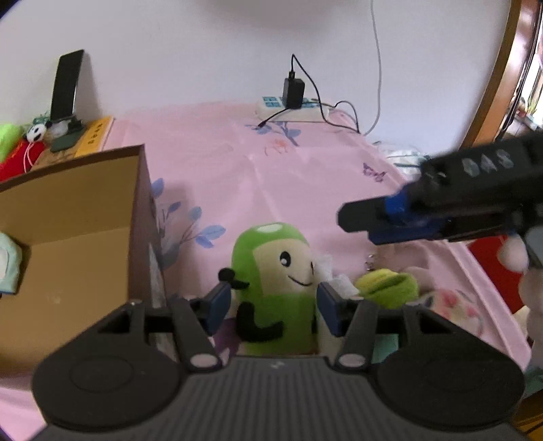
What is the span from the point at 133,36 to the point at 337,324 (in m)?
0.614

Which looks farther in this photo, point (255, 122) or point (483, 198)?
point (255, 122)

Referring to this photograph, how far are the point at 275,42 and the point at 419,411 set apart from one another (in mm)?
655

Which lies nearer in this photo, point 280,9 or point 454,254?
point 454,254

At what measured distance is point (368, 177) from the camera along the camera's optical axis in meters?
0.398

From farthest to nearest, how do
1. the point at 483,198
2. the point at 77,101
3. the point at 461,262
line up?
the point at 77,101
the point at 461,262
the point at 483,198

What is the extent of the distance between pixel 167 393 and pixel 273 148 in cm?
41.6

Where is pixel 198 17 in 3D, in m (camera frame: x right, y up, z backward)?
(-0.172, 0.446, -0.387)

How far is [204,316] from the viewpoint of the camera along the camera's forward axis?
97mm

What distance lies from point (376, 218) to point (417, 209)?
0.031 meters

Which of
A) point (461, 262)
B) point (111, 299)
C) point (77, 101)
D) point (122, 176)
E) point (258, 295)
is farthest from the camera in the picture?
point (77, 101)

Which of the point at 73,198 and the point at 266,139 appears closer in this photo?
the point at 73,198

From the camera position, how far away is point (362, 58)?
0.578 meters

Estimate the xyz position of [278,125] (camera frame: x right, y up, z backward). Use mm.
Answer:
(1, 208, -500)

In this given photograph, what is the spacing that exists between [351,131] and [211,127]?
30.4cm

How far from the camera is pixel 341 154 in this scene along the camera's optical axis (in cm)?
44.2

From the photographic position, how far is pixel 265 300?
6.42 inches

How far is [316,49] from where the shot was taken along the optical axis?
0.527m

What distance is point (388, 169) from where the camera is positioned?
1.408 feet

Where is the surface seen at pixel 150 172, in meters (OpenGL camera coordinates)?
(-0.193, 0.079, -0.343)

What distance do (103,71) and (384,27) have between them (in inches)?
29.38

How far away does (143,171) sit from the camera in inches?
7.62

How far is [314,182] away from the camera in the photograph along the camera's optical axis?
36.7 cm
